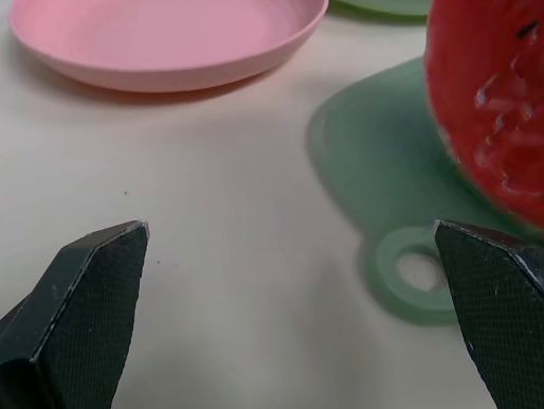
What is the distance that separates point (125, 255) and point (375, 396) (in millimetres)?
82

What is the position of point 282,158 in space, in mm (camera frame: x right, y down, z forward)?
(5, -21, 195)

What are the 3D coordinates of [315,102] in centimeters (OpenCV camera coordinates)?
(2.3, -5.5, 22.5)

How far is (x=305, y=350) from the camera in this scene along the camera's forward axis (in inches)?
5.19

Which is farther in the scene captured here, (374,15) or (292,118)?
(374,15)

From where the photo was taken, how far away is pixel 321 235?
16.4 cm

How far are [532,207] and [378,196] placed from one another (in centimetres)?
5.5

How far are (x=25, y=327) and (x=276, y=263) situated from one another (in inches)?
4.04

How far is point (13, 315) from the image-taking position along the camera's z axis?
62 mm

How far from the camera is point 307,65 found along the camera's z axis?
250 millimetres

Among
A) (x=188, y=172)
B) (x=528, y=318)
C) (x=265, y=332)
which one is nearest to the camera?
(x=528, y=318)

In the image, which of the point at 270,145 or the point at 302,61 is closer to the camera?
the point at 270,145

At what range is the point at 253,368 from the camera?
0.127 metres

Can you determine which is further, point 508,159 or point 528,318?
point 508,159

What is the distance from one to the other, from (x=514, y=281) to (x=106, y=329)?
0.073 m

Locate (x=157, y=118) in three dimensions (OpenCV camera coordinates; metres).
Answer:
(-0.059, -0.045, 0.213)

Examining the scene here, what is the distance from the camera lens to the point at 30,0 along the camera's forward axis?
253mm

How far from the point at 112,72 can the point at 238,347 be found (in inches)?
5.88

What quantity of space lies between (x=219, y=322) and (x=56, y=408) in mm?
78

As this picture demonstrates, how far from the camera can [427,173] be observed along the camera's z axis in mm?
186

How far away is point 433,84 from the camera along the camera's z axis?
18.0 centimetres

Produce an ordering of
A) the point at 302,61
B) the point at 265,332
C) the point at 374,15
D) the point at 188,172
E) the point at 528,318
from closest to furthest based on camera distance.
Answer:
the point at 528,318, the point at 265,332, the point at 188,172, the point at 302,61, the point at 374,15

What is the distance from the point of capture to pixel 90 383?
0.068 m
